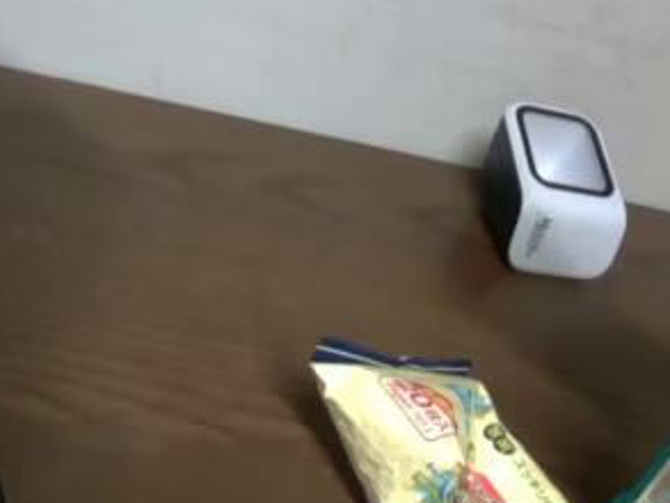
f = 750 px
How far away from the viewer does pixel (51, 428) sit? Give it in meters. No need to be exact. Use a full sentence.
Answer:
In this image, the depth of pixel (51, 428) is roughly 0.34 meters.
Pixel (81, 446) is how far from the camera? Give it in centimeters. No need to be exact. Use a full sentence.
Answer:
The camera sees pixel (81, 446) at a depth of 34 centimeters.
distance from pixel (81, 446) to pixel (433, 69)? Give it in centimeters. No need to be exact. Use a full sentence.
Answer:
Between pixel (81, 446) and pixel (433, 69), the distance is 42 centimeters.
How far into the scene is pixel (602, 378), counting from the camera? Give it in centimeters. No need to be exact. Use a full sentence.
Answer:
Pixel (602, 378) is at a depth of 47 centimeters.
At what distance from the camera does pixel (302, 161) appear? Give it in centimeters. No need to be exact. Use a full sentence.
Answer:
The camera sees pixel (302, 161) at a depth of 60 centimeters.
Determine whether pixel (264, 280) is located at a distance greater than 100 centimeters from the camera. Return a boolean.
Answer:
false
